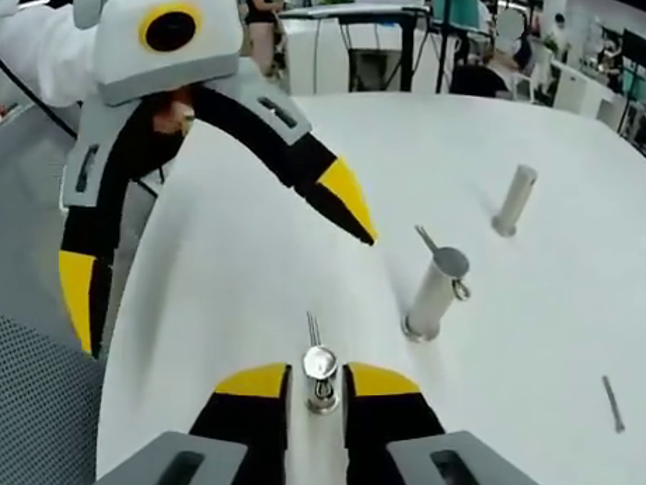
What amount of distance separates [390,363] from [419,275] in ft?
0.238

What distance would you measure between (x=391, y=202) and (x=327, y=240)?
0.077m

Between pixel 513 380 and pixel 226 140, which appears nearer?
pixel 513 380

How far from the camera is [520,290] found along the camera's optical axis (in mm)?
192

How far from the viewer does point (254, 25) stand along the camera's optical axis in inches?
108.20

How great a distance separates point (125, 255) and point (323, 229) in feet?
0.598

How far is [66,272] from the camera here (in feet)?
0.306

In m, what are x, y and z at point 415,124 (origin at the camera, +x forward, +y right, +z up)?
(0.401, 0.139, 0.174)

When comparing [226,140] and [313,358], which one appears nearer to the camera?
[313,358]

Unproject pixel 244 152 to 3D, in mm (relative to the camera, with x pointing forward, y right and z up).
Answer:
(343, -95, 111)

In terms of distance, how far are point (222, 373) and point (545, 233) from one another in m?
0.306

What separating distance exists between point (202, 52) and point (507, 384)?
0.817 ft

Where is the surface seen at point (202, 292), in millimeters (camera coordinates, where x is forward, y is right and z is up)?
(198, -86, -36)

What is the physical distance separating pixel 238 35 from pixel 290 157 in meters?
0.069

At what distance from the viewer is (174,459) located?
0.150ft

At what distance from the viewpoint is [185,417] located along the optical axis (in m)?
0.135

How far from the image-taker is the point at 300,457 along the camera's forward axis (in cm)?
12.3

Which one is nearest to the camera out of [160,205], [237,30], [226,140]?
[237,30]

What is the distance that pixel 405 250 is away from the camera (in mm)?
226

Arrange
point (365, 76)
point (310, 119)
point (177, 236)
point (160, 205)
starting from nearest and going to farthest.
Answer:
point (177, 236) → point (160, 205) → point (310, 119) → point (365, 76)

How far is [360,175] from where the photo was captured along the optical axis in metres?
0.300

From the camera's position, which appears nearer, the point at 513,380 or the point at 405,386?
the point at 405,386

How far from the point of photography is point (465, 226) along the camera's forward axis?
0.244m
